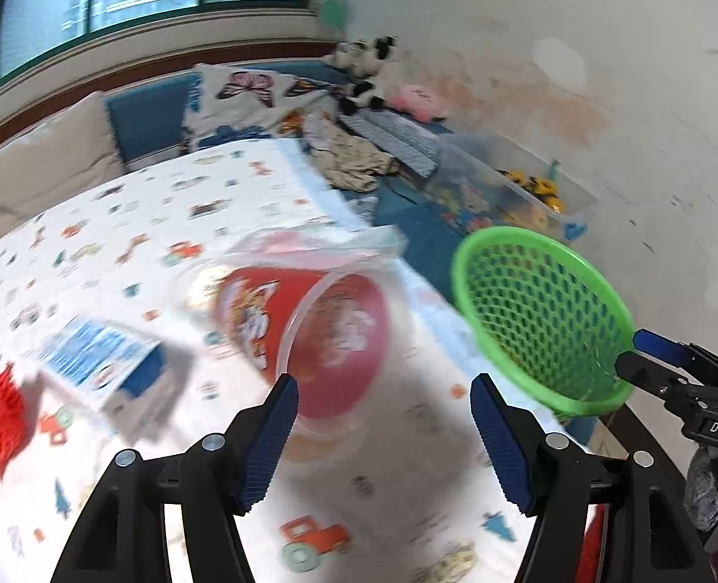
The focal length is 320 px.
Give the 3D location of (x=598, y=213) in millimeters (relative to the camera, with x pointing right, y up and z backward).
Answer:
(699, 235, -739)

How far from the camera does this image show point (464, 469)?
19.0 cm

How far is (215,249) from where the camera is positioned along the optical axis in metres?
0.31

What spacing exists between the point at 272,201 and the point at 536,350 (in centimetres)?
45.9

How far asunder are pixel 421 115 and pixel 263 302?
112.7cm

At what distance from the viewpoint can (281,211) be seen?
36.5cm

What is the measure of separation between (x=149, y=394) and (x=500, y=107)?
115.6cm

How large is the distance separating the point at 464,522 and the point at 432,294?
199 millimetres

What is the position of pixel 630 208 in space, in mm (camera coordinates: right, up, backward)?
(751, 241, -642)

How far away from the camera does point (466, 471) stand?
7.43 inches

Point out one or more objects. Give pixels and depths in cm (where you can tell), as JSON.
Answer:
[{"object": "crumpled clear wrapper", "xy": [330, 246]}, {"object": "green mesh basket", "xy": [534, 308]}, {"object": "counter", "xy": [121, 235], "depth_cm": 30.7}]

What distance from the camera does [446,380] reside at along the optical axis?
238 millimetres

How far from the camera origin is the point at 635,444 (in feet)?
2.49

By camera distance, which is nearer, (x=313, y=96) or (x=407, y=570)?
(x=407, y=570)

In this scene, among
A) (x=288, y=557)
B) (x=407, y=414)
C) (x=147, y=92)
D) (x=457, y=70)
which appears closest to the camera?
(x=288, y=557)

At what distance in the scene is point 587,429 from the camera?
1.726 feet

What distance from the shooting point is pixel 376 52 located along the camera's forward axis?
3.341 ft

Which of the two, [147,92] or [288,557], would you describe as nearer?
[288,557]
